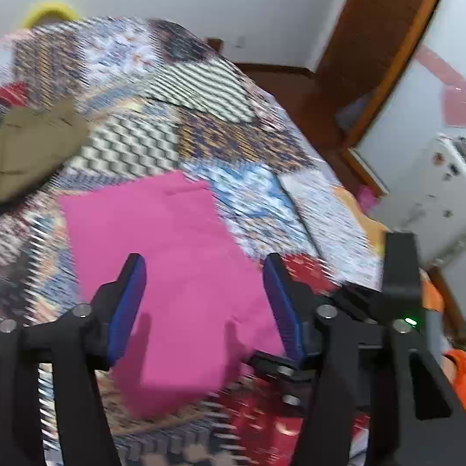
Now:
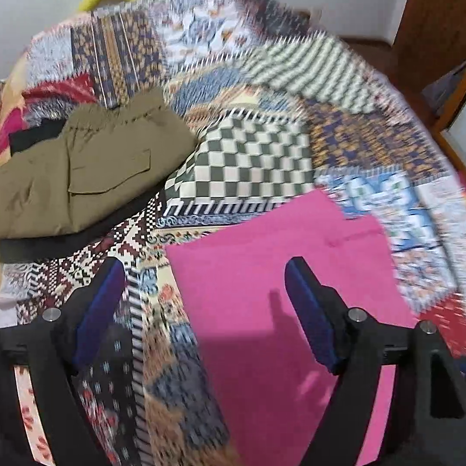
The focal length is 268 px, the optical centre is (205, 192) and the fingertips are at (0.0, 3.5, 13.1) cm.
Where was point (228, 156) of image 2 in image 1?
[108, 143]
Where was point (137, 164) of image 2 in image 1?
[50, 151]
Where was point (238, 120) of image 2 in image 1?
[123, 120]
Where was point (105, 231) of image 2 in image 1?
[21, 198]
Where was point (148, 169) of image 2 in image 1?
[57, 155]
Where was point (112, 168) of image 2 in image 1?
[32, 154]
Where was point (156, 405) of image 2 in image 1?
[42, 303]
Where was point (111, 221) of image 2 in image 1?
[27, 191]
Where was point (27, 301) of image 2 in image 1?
out of view
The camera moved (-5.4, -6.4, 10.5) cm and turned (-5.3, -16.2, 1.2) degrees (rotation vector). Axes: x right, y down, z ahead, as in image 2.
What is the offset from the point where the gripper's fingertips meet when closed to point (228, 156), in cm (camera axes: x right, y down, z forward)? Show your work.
Match in image 1: (108, 143)
Lens distortion: too large to triangulate
Depth ≈ 26.5 cm
Right of the camera = (x - centre x) × depth / focal length = (228 - 205) × 26.5 / 268 = 2.3 cm
Down from the camera = (y - centre y) × depth / focal length = (156 - 192) × 26.5 / 268 = -3.6 cm
Offset = (right, down, depth) - fingertips = (2.3, -3.6, 26.5) - (0.0, 3.5, 13.1) = (2.3, -7.1, 13.4) cm
Between the fingers? no
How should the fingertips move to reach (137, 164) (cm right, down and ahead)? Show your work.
Match in image 1: (50, 151)
Lens distortion: too large to triangulate
Depth ≈ 31.9 cm
Right of the camera ≈ -8.3 cm
Down from the camera ≈ -3.4 cm
Offset = (right, down, depth) - fingertips = (-8.3, -3.4, 31.9) - (0.0, 3.5, 13.1) = (-8.3, -6.9, 18.8) cm
Between the fingers? no
